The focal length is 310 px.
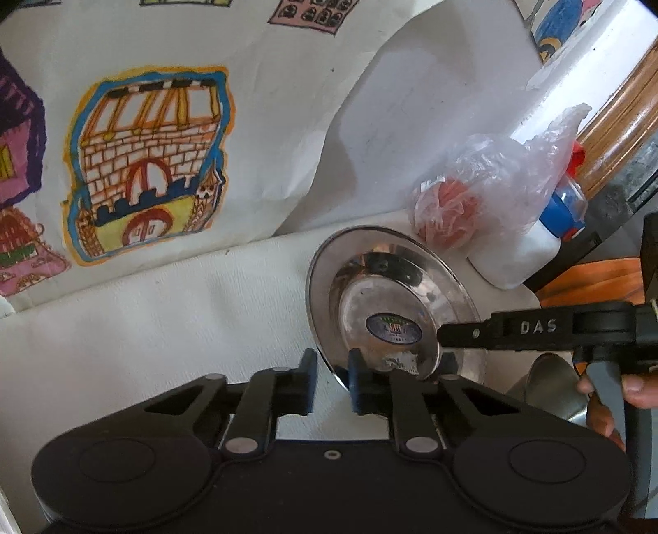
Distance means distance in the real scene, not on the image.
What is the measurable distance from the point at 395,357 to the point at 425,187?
180 millimetres

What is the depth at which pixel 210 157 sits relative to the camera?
127 millimetres

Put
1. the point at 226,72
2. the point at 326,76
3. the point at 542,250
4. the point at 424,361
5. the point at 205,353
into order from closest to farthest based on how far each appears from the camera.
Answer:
1. the point at 226,72
2. the point at 326,76
3. the point at 205,353
4. the point at 424,361
5. the point at 542,250

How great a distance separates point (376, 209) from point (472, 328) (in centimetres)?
15.6

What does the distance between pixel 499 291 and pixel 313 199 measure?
0.255 m

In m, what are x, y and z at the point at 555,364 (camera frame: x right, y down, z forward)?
(0.172, 0.062, 0.187)

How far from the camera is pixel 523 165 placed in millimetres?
215

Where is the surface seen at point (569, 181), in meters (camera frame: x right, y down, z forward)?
(0.254, -0.111, 0.244)

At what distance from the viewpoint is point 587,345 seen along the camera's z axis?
0.113 m

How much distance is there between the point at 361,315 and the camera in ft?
0.673

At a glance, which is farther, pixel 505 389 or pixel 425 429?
pixel 505 389

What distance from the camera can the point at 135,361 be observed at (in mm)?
129

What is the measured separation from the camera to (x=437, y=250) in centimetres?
29.6

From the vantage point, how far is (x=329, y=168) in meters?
0.196

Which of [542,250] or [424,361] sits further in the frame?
[542,250]

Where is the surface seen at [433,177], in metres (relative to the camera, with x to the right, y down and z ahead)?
(0.101, -0.108, 0.286)

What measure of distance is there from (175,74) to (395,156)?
0.184 metres

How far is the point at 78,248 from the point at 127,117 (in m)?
0.068

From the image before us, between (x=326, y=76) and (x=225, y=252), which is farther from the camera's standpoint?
(x=225, y=252)

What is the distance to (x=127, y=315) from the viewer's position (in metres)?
0.139

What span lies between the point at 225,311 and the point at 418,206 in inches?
8.48

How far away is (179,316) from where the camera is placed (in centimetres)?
15.4

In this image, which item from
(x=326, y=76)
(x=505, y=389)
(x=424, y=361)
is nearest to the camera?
(x=326, y=76)
